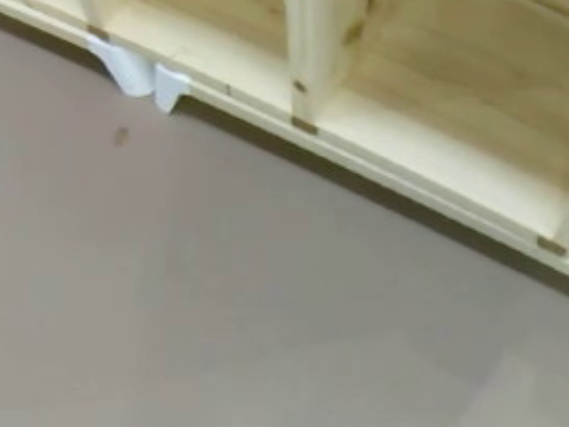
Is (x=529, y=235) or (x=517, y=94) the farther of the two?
(x=517, y=94)

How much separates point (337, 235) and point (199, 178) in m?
0.117

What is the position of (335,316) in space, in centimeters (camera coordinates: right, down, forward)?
(3.5, 7.2, 53.9)

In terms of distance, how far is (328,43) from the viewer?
18.88 inches

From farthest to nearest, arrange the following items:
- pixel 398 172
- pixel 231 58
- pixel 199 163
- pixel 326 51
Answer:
pixel 199 163, pixel 231 58, pixel 398 172, pixel 326 51

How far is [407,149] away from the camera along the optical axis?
517 millimetres

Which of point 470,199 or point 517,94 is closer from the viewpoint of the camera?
point 470,199

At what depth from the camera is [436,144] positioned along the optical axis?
51.8 centimetres

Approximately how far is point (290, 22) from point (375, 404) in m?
0.258

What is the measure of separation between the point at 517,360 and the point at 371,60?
24.2 centimetres

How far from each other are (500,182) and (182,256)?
23.5 centimetres

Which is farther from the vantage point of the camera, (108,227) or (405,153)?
(108,227)

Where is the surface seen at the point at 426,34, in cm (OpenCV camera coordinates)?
(10.3, -13.6, 56.3)

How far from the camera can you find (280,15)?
57.8 cm

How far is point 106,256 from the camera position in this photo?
57.0 centimetres

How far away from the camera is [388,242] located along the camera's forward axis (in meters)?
0.561

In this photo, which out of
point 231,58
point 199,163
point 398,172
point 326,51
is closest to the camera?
point 326,51

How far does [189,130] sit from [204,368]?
0.197 metres

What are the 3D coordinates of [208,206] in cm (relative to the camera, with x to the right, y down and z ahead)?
(-5.8, -0.6, 58.3)

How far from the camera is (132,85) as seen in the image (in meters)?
0.625

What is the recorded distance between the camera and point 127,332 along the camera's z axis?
1.777 feet

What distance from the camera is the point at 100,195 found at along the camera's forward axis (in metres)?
0.594

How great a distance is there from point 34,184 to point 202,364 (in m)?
0.208
